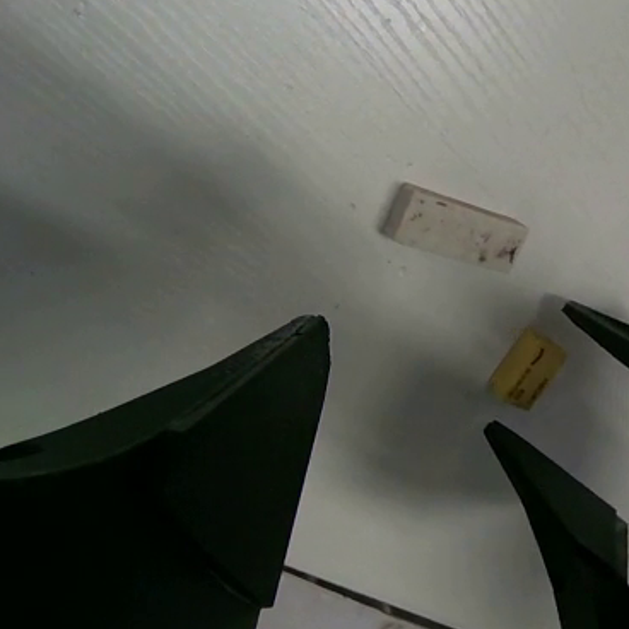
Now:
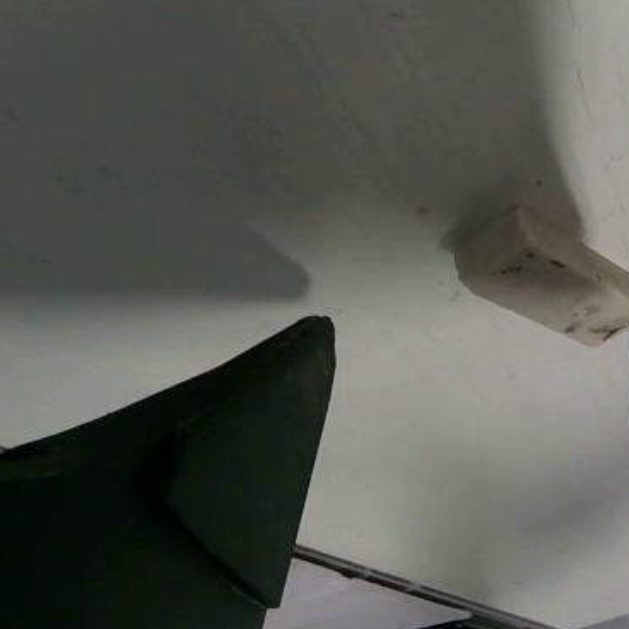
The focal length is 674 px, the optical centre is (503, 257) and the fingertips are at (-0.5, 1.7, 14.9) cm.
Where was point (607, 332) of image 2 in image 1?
[509, 254]
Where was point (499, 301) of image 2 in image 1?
[424, 247]
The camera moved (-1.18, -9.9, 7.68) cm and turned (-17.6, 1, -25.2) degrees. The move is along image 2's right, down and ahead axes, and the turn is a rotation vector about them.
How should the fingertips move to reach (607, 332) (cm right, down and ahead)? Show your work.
Match in image 1: (509, 254)
Lens distortion: small
Corrected for the turn = (509, 254) rotated by (17.6, -1, 25.2) degrees = (545, 47)
Parallax in y = 47 - 332 = -285 px
Pixels from centre = 47 - 257 = -210 px
Depth = (focal length * move down - pixels from centre * move ahead) / parallax = (674 * (-9.9) - (-210) * 7.68) / (-285) = (-6672.6 - (-1612.8)) / (-285) = -5059.8 / (-285) = 17.8 cm
Right of the camera = (x - centre x) * depth / focal length = (607 - 503) * 17.8 / 674 = 2.7 cm
Down from the camera = (y - centre y) * depth / focal length = (332 - 257) * 17.8 / 674 = 2.0 cm
From the fingertips = (right, down, depth) - fingertips = (2.7, 2.0, 17.8) - (-0.5, 1.7, 14.9) = (3.2, 0.3, 2.9) cm
Would the fingertips close on that exact spot? no
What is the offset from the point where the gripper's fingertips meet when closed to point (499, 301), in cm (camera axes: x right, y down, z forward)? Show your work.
Match in image 1: (424, 247)
Lens distortion: small
Corrected for the turn = (424, 247) rotated by (17.6, -1, 25.2) degrees = (467, 0)
Parallax in y = 0 - 301 = -301 px
Pixels from centre = 0 - 257 = -257 px
Depth = (focal length * move down - pixels from centre * move ahead) / parallax = (674 * (-9.9) - (-257) * 7.68) / (-301) = (-6672.6 - (-1973.76)) / (-301) = -4698.84 / (-301) = 15.6 cm
Right of the camera = (x - centre x) * depth / focal length = (499 - 503) * 15.6 / 674 = -0.1 cm
Down from the camera = (y - centre y) * depth / focal length = (301 - 257) * 15.6 / 674 = 1.0 cm
From the fingertips = (right, down, depth) - fingertips = (-0.1, 1.0, 15.6) - (-0.5, 1.7, 14.9) = (0.4, -0.7, 0.7) cm
Would the fingertips close on that exact spot? maybe
